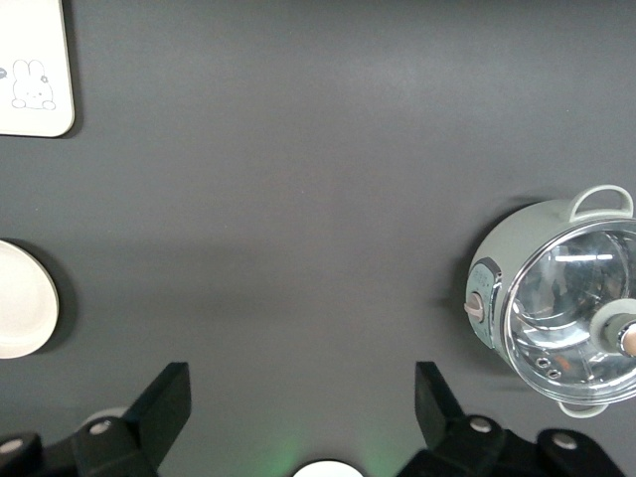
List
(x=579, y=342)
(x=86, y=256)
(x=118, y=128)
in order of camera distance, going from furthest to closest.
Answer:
(x=86, y=256), (x=118, y=128), (x=579, y=342)

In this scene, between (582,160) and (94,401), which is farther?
(94,401)

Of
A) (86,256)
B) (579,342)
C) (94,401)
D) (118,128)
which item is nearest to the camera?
(579,342)

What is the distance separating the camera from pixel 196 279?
1.949 ft

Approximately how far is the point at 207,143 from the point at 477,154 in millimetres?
382

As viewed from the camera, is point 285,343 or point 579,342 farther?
point 285,343

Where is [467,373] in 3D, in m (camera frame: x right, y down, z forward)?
(0.243, 0.221, 0.635)

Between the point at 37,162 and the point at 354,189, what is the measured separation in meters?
0.46

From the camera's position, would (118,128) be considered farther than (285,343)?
No

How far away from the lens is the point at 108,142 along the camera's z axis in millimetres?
541

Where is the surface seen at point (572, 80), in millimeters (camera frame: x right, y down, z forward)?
(341, -215, 515)

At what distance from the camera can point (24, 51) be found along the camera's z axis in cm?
50.9

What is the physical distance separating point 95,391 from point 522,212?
73.6 centimetres

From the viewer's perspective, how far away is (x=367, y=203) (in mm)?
561

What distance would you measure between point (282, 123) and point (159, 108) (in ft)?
0.56

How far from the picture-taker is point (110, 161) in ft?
1.80

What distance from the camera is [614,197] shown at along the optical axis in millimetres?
548

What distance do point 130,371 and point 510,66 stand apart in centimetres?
74.0

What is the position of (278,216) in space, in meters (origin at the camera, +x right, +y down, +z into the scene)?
(-0.062, -0.035, 0.567)

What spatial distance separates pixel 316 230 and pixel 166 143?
24.6 centimetres

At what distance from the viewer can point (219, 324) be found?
0.61 metres

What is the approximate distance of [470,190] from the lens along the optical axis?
0.56 m

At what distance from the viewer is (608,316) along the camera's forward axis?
1.401 feet
